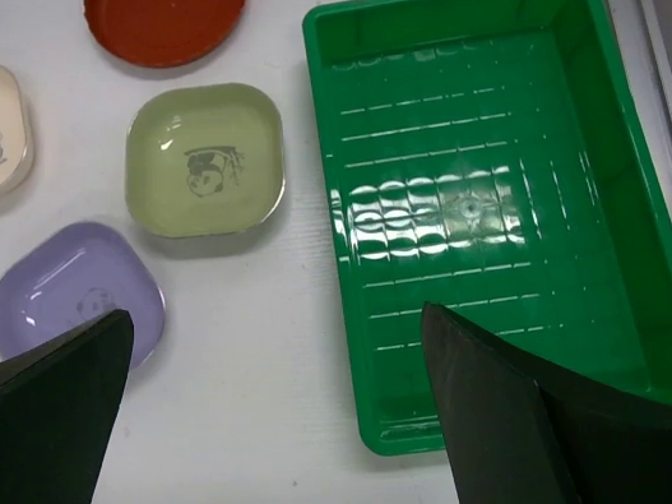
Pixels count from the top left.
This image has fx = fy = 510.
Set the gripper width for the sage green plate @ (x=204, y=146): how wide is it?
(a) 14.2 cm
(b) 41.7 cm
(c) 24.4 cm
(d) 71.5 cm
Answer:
a
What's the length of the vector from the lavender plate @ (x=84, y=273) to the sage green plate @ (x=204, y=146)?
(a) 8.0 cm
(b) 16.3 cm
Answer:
b
